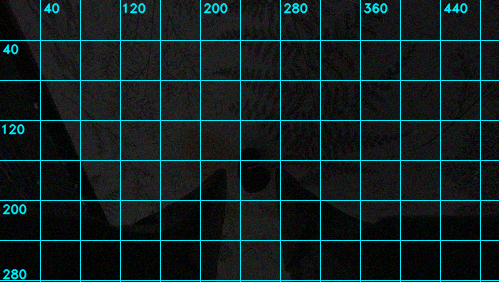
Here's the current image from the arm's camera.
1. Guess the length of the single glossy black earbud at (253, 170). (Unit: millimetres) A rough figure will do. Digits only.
28
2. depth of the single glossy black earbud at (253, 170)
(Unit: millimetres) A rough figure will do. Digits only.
156
